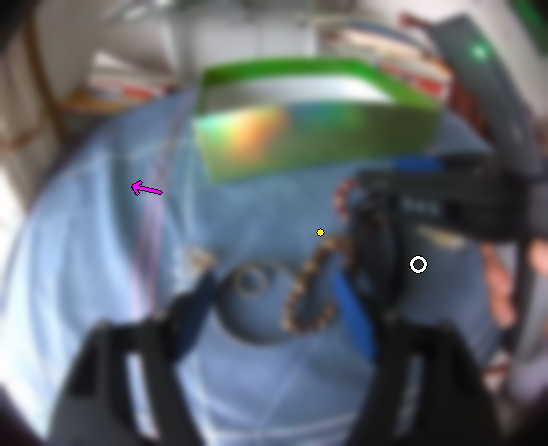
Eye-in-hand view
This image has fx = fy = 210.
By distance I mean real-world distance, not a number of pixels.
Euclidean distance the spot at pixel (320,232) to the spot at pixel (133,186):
21cm
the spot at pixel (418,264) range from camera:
14cm
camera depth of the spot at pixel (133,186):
21cm
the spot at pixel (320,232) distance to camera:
17cm
